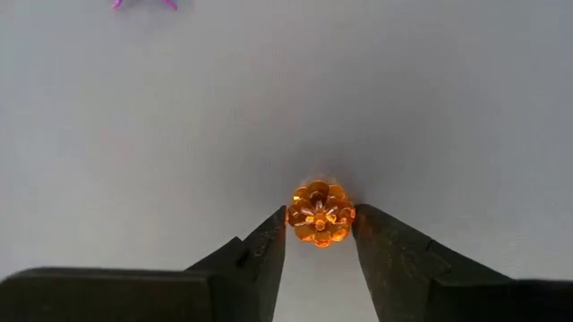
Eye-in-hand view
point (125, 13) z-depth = 10.2 cm
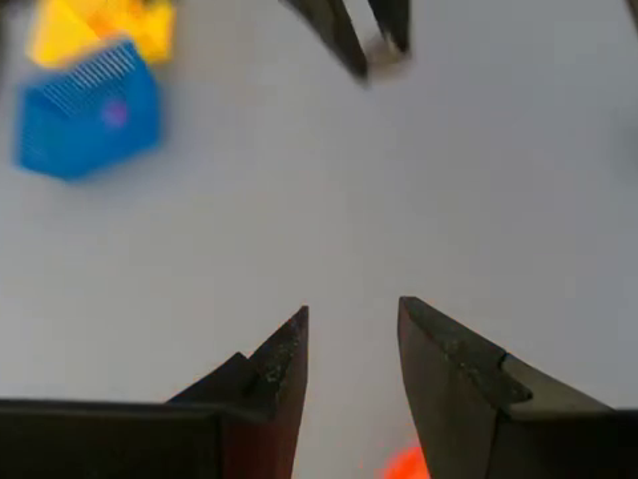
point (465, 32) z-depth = 37.5 cm
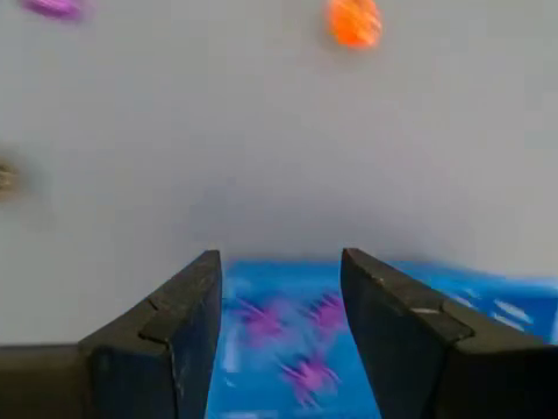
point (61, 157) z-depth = 15.5 cm
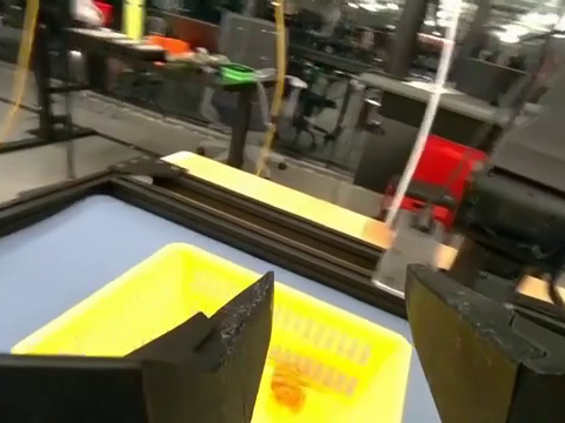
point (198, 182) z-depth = 42.8 cm
